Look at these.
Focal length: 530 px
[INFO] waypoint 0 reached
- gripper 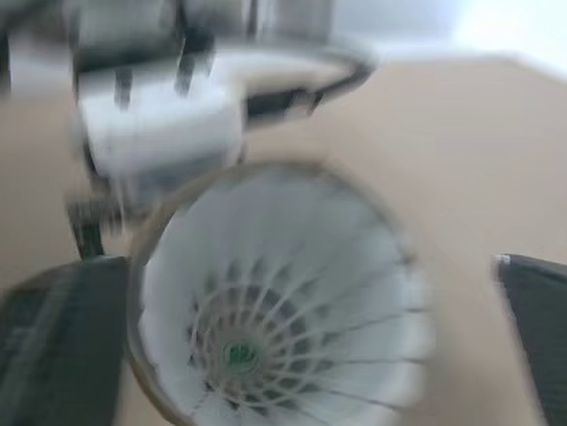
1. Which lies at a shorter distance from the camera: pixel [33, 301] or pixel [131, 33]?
Pixel [33, 301].
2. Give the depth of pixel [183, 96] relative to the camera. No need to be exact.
7 inches.
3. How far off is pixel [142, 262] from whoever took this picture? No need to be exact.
5 inches.
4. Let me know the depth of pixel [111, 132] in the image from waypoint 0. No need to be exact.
7 inches.
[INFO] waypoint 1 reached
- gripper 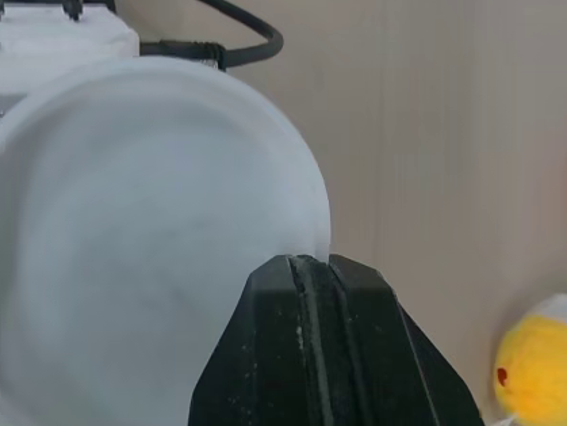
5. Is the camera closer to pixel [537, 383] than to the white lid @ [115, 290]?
No.
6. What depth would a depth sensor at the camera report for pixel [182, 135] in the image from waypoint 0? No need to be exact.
7 inches.
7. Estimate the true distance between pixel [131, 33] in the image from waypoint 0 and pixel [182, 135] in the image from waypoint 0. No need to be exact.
3 inches.
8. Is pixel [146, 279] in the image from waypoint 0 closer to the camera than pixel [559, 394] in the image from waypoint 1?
Yes.
